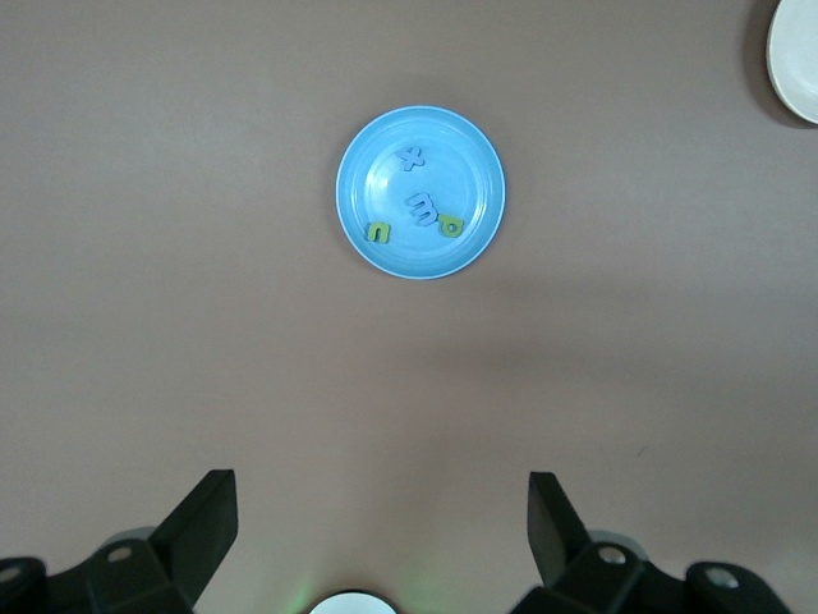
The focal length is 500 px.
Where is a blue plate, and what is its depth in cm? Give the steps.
Location: (376, 166)
Edge pixels: (420, 106), (420, 279)
Apparent size = 279 − 106 = 173 px
Actual size ≈ 19.9 cm
Distance = focal length × actual size ÷ apparent size = 500 × 19.9 ÷ 173 = 57.5 cm
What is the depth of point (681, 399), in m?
0.683
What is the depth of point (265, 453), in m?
0.667
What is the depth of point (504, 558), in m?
0.720
